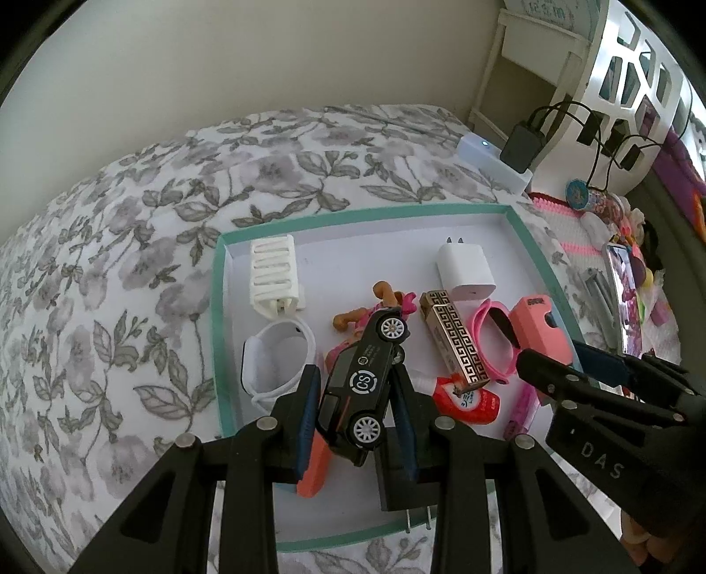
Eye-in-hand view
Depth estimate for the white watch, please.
18.6 cm.
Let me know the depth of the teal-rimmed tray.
Roughly 22.9 cm from the viewpoint.
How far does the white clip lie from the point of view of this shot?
I'd estimate 16.5 cm.
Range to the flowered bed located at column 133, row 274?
21.2 cm from the camera.
